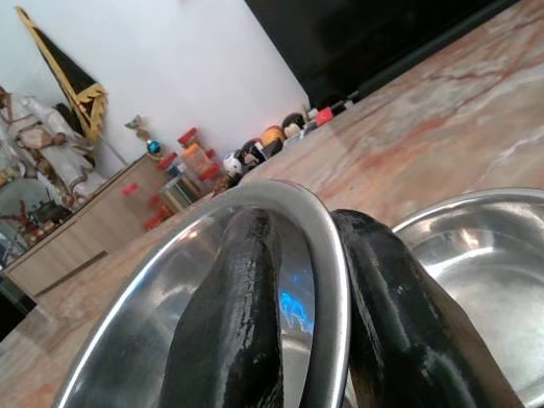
shallower of pixel 353,257 and pixel 129,403: Pixel 353,257
depth to pixel 315,218: 95 mm
range to pixel 448,173: 446 mm
real distance pixel 448,173 to pixel 446,159: 35 mm
pixel 446,159 depth: 475 mm
lens-to-pixel 521,13 distance: 730 mm
